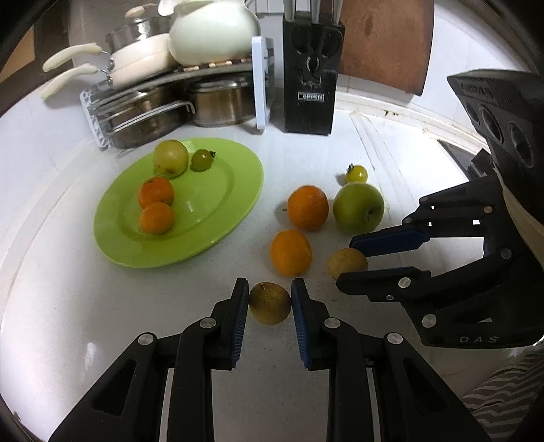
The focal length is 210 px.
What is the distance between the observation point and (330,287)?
0.539 ft

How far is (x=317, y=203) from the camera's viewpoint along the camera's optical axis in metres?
0.18

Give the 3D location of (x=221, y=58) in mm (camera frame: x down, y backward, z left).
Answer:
(-265, -235, 75)

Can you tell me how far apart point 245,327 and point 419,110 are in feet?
2.04

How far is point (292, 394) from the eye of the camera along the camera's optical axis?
0.368 ft

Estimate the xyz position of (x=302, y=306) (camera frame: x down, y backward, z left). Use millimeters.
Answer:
(36, -94, -16)

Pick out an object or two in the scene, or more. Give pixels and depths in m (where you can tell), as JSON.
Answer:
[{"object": "small brown-yellow fruit", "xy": [270, 302], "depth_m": 0.118}, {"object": "yellow tomato", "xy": [356, 173], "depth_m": 0.224}, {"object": "green apple", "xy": [358, 207], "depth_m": 0.165}, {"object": "black knife block", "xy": [311, 81], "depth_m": 0.265}, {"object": "green plate", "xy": [221, 211], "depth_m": 0.205}, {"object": "wooden board", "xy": [388, 40]}]

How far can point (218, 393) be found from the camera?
112 mm

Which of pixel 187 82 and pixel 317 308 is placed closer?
pixel 317 308

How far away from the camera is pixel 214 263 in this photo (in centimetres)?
18.1

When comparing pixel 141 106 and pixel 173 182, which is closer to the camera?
pixel 173 182

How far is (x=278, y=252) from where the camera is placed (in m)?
0.16

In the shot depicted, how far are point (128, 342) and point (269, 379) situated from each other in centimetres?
12.2

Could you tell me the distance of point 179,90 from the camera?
1.071 feet

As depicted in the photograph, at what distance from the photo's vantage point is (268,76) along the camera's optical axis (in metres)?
0.28

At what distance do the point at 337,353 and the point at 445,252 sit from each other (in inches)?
8.40

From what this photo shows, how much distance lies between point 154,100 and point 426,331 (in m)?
0.46
